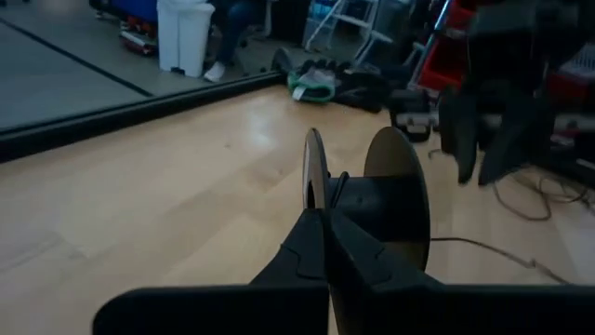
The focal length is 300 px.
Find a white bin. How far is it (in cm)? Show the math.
Location: (182, 15)
Opposite edges: (158, 38), (206, 38)
Apparent size = 206 − 158 = 48 px
Real size ≈ 40.5 cm
Depth = focal length × real size ÷ apparent size = 300 × 40.5 ÷ 48 = 253.1 cm
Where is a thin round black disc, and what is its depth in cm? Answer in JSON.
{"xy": [391, 159], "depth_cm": 15.1}
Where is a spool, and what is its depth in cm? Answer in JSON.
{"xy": [381, 199], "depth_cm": 13.8}
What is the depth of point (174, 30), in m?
2.489
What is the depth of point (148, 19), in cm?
270.2
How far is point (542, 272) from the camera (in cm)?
29.1
